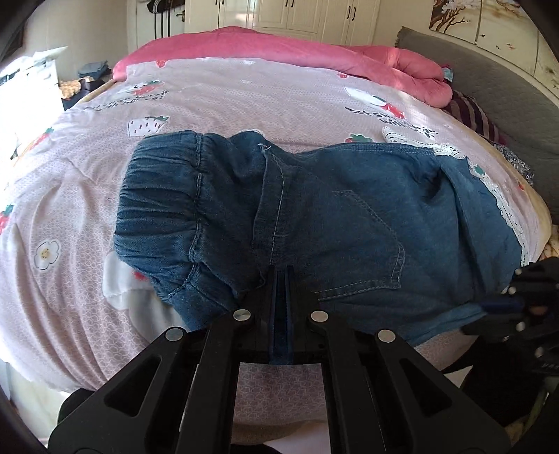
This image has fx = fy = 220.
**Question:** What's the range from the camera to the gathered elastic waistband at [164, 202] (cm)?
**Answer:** approximately 9 centimeters

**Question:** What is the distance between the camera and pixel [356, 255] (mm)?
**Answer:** approximately 128 millimeters

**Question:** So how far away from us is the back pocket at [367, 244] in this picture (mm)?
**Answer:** approximately 132 millimeters

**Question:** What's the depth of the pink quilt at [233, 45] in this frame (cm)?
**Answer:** approximately 53 centimeters

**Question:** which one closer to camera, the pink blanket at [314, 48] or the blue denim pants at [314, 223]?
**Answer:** the blue denim pants

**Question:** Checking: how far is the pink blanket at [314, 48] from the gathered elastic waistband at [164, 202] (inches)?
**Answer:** approximately 31 inches

